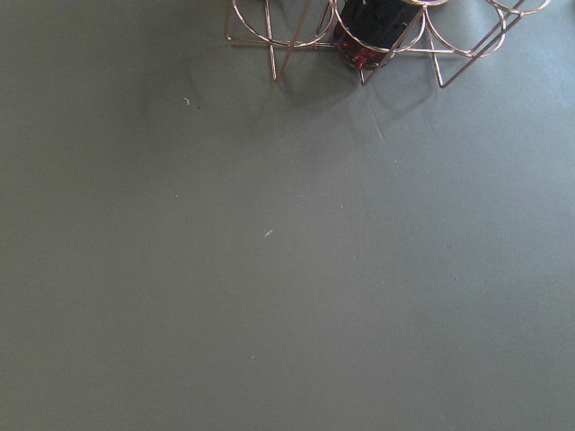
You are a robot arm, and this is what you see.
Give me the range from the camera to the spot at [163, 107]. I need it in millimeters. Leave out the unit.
363
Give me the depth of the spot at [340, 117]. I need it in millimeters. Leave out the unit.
405
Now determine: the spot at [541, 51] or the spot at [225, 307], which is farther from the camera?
spot at [541, 51]
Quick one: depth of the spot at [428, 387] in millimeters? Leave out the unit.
361
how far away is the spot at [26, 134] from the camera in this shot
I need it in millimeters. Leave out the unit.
329
